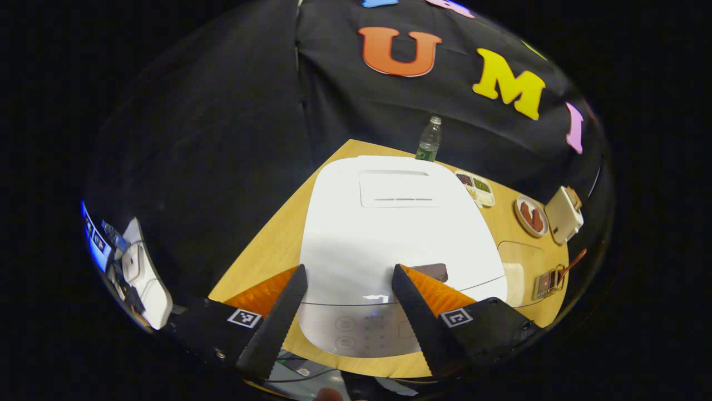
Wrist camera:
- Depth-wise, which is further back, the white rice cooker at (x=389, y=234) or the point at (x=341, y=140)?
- the point at (x=341, y=140)
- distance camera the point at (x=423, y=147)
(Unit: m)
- 0.432 metres
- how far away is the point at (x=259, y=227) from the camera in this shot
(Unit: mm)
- 809 millimetres
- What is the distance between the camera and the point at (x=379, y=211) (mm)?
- 206 millimetres
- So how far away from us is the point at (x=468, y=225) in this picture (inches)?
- 7.3 inches
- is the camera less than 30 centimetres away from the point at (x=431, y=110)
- nope
